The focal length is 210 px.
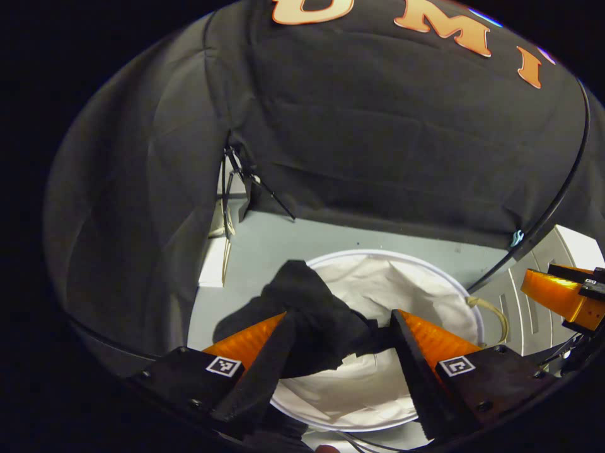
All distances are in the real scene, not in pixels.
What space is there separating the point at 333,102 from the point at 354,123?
0.12 m

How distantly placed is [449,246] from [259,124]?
116.7cm

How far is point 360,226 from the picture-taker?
0.96 m

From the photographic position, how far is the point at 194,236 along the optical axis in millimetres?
712

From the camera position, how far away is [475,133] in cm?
46.2

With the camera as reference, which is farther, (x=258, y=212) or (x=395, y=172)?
(x=258, y=212)

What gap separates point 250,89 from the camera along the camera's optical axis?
1.893 ft

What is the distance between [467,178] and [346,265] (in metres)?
0.74

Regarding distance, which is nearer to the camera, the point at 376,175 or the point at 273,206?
the point at 376,175

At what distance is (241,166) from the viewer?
2.676ft

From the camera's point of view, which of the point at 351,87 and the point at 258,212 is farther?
the point at 258,212

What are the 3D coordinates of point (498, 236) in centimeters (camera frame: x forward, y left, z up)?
(79.7, -119.1, -6.6)

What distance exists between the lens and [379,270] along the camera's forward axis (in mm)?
379

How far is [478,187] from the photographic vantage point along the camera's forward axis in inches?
24.88

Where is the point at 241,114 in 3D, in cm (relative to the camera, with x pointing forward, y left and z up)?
(65.0, 26.2, 49.0)

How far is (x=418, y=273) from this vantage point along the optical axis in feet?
1.08

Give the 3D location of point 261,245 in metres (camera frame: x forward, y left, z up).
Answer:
(0.875, 0.181, -0.095)

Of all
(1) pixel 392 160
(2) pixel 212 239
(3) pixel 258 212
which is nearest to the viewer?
(1) pixel 392 160

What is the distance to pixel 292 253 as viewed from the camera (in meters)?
0.85

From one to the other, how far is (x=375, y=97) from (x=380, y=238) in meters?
0.72

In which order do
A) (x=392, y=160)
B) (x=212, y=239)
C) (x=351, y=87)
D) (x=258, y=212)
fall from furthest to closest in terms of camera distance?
(x=258, y=212) → (x=212, y=239) → (x=392, y=160) → (x=351, y=87)

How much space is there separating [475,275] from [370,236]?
2.136 feet

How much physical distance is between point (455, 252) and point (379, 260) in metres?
0.84
